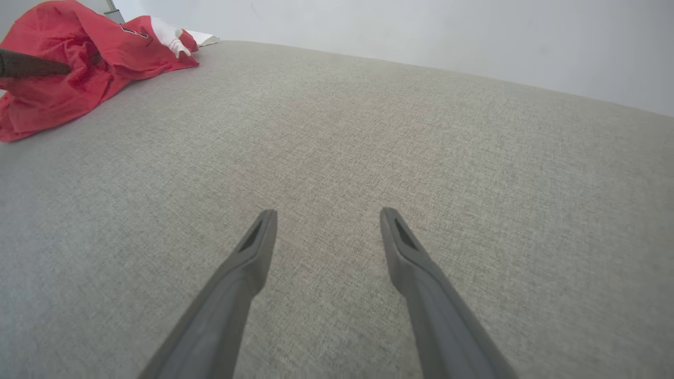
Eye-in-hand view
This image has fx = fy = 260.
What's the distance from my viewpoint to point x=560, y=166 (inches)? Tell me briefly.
The distance between the lens and point x=560, y=166 is 5.9 inches.
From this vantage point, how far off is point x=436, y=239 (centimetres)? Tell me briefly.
Point x=436, y=239 lies at roughly 12.3 centimetres from the camera.
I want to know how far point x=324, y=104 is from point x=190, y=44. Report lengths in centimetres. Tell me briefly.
The segment joining point x=324, y=104 and point x=190, y=44 has a length of 26.5 centimetres.
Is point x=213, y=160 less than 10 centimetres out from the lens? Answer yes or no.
no
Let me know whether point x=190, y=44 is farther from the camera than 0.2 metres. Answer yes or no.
yes
